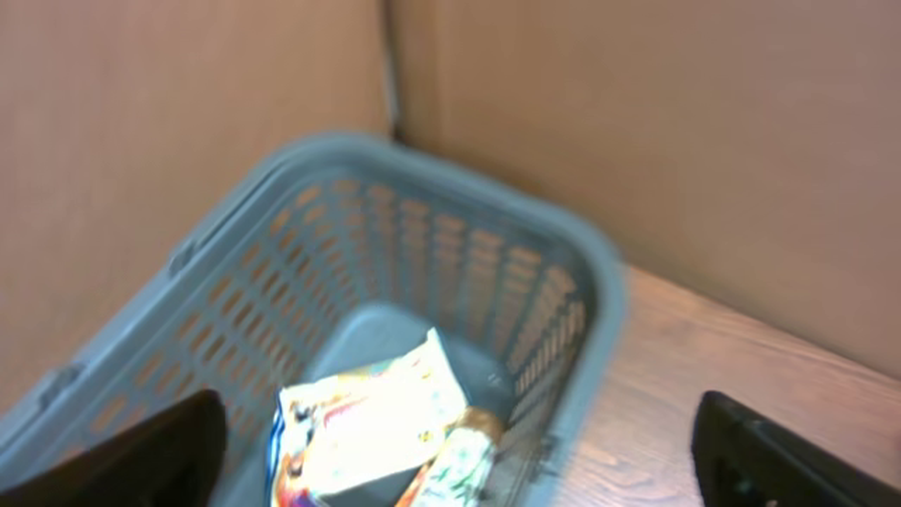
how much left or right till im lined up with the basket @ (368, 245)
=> Estimate: 88 mm to the left.
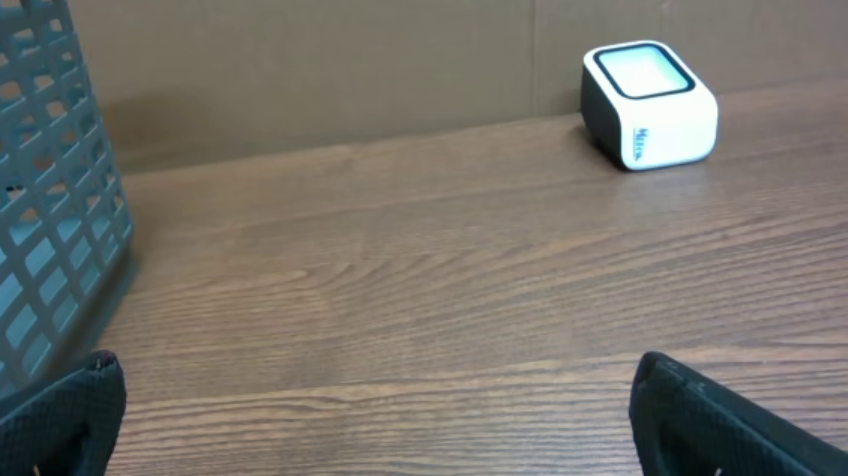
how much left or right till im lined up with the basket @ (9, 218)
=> Estimate: 205 mm to the left.
